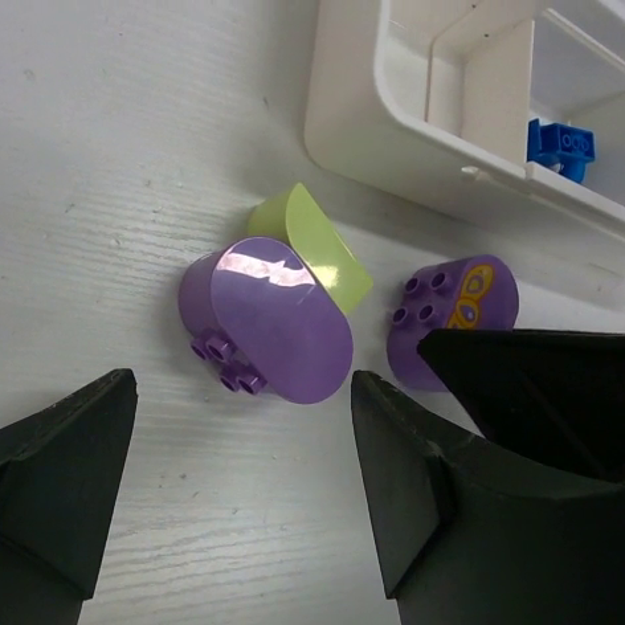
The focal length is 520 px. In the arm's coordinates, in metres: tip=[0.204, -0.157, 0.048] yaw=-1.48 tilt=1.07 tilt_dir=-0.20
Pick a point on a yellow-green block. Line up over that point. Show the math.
Yellow-green block: pixel (289, 217)
Spot straight below the gripper: (196, 381)
Error right in the image ≈ 0.021 m
Error up in the image ≈ 0.055 m
Image right, in the arm's axes = (cos(yaw), sin(yaw)) = (cos(-1.48), sin(-1.48)) = (0.091, -0.996)
Image up, in the arm's axes = (-sin(yaw), cos(yaw)) = (0.996, 0.091)
Move = error right × image right + error up × image up = 0.021 × (0.091, -0.996) + 0.055 × (0.996, 0.091) = (0.057, -0.016) m
Goal = tip + move = (0.204, -0.157) + (0.057, -0.016) = (0.261, -0.173) m
Distance to move = √(0.057² + (-0.016)²) = 0.059 m
Lined up before moving (within 0.02 m)? 0.059 ≥ 0.02, so no
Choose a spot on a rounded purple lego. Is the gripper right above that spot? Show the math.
Rounded purple lego: pixel (472, 291)
Spot straight below the gripper: (196, 381)
Error right in the image ≈ 0.110 m
Error up in the image ≈ 0.037 m
Image right, in the arm's axes = (cos(yaw), sin(yaw)) = (cos(-1.48), sin(-1.48)) = (0.091, -0.996)
Image up, in the arm's axes = (-sin(yaw), cos(yaw)) = (0.996, 0.091)
Move = error right × image right + error up × image up = 0.110 × (0.091, -0.996) + 0.037 × (0.996, 0.091) = (0.047, -0.106) m
Goal = tip + move = (0.204, -0.157) + (0.047, -0.106) = (0.251, -0.263) m
Distance to move = √(0.047² + (-0.106)²) = 0.116 m
Lined up (within 0.02 m)? 0.116 ≥ 0.02, so no
